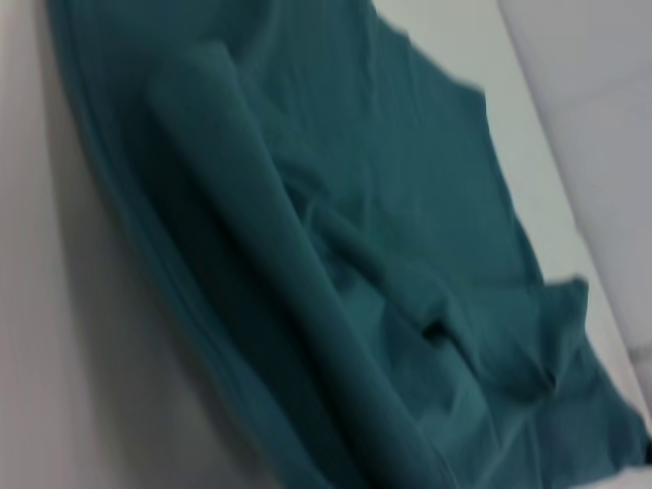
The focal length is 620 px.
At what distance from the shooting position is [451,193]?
1.778 feet

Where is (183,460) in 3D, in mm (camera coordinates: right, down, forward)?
(-48, 76, 222)

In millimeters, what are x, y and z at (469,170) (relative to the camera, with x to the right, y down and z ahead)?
(142, -74, 592)

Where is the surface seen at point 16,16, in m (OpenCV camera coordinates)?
(-0.115, -0.088, 0.238)

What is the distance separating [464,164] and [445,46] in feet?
0.572

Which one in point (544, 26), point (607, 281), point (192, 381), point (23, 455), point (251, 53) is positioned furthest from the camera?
point (544, 26)

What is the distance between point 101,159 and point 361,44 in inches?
12.04

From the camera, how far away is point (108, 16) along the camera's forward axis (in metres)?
0.280

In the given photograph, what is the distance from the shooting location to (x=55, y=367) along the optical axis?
197 millimetres

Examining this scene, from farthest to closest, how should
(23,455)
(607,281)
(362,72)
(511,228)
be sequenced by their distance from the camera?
(607,281), (511,228), (362,72), (23,455)

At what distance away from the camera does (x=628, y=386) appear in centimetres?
75.0

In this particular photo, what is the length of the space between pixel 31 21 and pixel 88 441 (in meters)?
0.160

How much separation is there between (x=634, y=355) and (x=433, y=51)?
1.561 ft

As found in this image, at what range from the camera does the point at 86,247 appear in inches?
8.75

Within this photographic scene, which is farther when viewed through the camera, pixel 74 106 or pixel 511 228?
pixel 511 228

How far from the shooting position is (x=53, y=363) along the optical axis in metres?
0.197

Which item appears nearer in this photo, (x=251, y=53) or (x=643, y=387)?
(x=251, y=53)

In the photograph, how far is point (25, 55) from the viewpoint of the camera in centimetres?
23.5

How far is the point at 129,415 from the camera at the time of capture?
0.690ft

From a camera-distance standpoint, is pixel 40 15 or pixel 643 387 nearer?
pixel 40 15

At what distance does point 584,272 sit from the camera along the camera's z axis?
2.636 feet

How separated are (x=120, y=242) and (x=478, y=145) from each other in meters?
0.481
